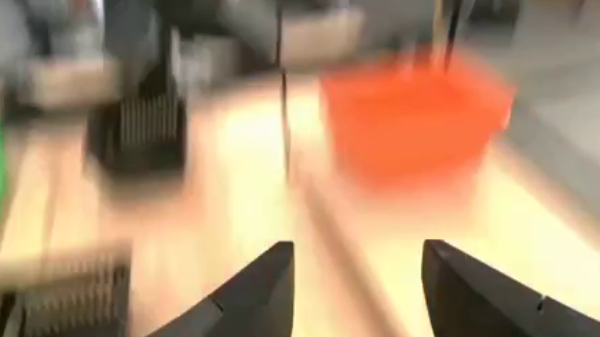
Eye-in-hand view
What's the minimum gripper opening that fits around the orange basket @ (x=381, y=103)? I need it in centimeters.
16.5 centimeters
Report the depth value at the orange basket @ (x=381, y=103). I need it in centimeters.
45.8 centimeters
